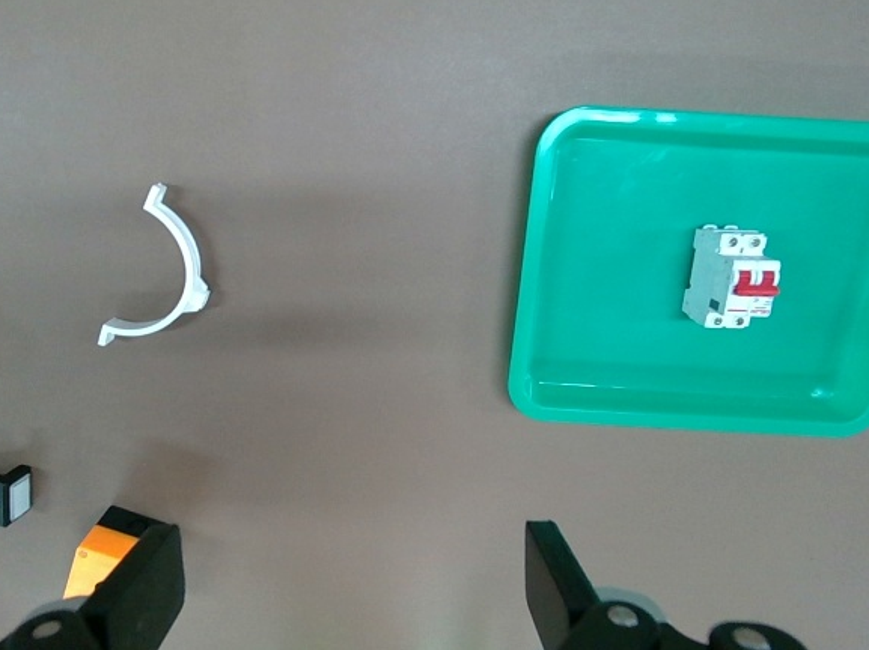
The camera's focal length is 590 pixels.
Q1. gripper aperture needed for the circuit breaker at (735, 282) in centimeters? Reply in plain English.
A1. Maybe 6.7 cm.

